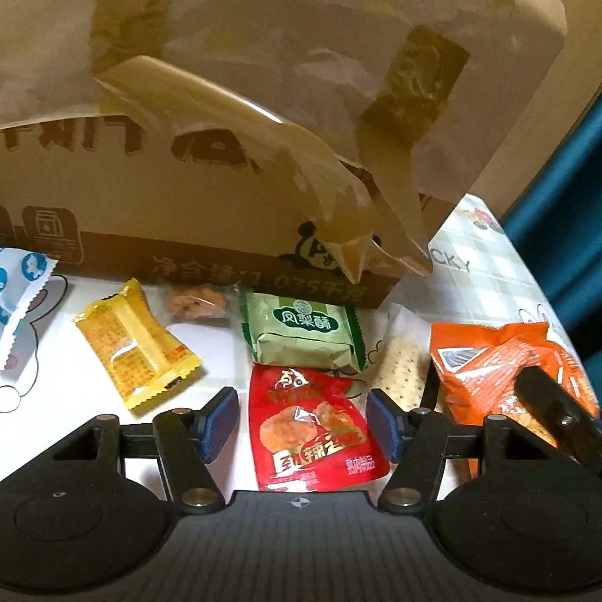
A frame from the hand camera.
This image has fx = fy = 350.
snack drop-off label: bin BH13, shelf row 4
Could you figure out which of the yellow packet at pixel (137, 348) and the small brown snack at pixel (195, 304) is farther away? The small brown snack.
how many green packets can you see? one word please one
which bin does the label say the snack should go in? the label says it should go in bin BH13.
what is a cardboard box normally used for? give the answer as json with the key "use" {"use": "storing or shipping things"}
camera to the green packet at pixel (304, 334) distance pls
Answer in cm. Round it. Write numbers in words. Eighteen centimetres.
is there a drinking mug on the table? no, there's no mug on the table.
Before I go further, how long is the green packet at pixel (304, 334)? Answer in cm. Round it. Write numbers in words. Seven centimetres.
